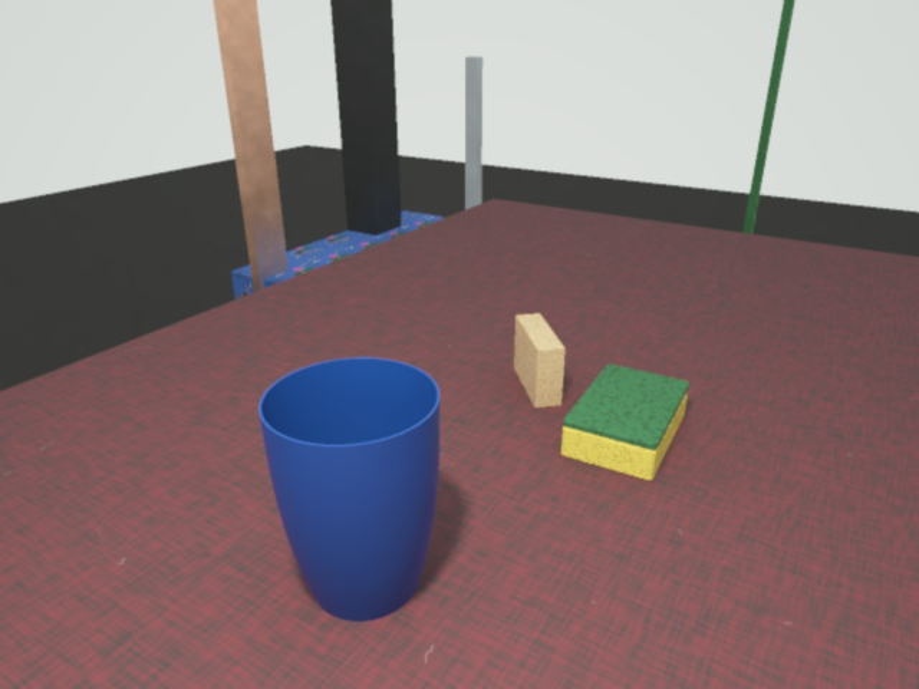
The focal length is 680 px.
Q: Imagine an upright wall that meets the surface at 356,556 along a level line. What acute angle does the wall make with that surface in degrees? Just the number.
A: 7
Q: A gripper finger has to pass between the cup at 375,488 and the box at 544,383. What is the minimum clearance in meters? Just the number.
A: 0.191
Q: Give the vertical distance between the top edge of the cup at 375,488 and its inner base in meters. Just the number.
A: 0.122
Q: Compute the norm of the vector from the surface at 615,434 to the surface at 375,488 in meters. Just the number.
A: 0.226
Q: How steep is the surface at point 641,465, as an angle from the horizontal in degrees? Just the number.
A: 90
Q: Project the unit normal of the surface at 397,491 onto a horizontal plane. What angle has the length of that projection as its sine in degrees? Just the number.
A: 88
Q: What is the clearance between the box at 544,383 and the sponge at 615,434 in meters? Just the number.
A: 0.027
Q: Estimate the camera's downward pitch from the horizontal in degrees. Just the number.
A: 25
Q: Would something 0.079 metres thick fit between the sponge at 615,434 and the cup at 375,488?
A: yes
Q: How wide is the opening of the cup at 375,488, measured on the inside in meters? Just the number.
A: 0.090
